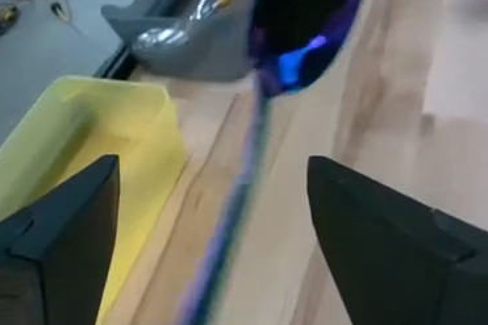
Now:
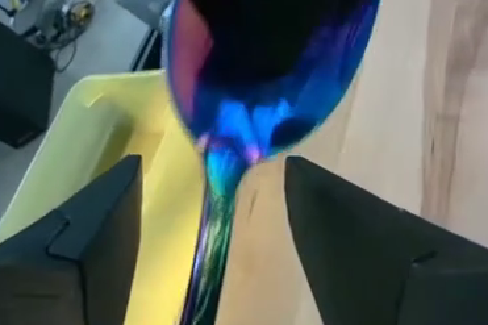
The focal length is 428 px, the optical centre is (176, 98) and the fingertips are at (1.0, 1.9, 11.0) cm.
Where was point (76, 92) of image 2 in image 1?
[55, 87]
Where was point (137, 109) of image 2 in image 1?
[102, 113]
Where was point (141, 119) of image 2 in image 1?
[103, 122]
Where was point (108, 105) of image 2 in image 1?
[78, 105]
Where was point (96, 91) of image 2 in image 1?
[72, 89]
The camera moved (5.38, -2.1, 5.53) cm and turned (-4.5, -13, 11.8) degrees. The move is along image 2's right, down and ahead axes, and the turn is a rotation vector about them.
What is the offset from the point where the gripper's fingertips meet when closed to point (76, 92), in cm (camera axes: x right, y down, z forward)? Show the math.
Same point in image 1: (55, 87)
Lens distortion: small
Corrected for the turn = (55, 87) rotated by (4.5, 13, -11.8) degrees = (151, 69)
Parallax in x = 151 - 76 = 75 px
Pixels from centre = 151 - 176 = -25 px
Depth = (focal length * move right - pixels from centre * move ahead) / parallax = (428 * 5.38 - (-25) * 5.53) / 75 = (2302.64 - (-138.25)) / 75 = 2440.89 / 75 = 32.5 cm
Right of the camera = (x - centre x) * depth / focal length = (76 - 176) * 32.5 / 428 = -7.6 cm
Down from the camera = (y - centre y) * depth / focal length = (92 - 98) * 32.5 / 428 = -0.5 cm
Offset = (right, down, depth) - fingertips = (-7.6, -0.5, 32.5) - (1.0, 1.9, 11.0) = (-8.6, -2.4, 21.5) cm
Between the fingers? no
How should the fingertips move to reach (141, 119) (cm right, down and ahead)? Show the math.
Same point in image 1: (103, 122)
Lens distortion: small
Corrected for the turn = (103, 122) rotated by (4.5, 13, -11.8) degrees = (203, 93)
Parallax in x = 203 - 141 = 62 px
Pixels from centre = 203 - 176 = 27 px
Depth = (focal length * move right - pixels from centre * move ahead) / parallax = (428 * 5.38 - 27 * 5.53) / 62 = (2302.64 - 149.31) / 62 = 2153.33 / 62 = 34.7 cm
Right of the camera = (x - centre x) * depth / focal length = (141 - 176) * 34.7 / 428 = -2.8 cm
Down from the camera = (y - centre y) * depth / focal length = (119 - 98) * 34.7 / 428 = 1.7 cm
Offset = (right, down, depth) - fingertips = (-2.8, 1.7, 34.7) - (1.0, 1.9, 11.0) = (-3.8, -0.2, 23.7) cm
Between the fingers? no
